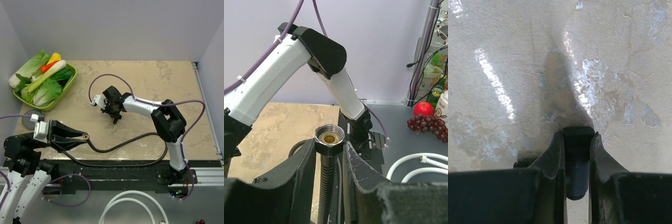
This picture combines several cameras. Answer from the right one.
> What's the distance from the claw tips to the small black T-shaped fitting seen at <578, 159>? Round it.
Around 2 centimetres
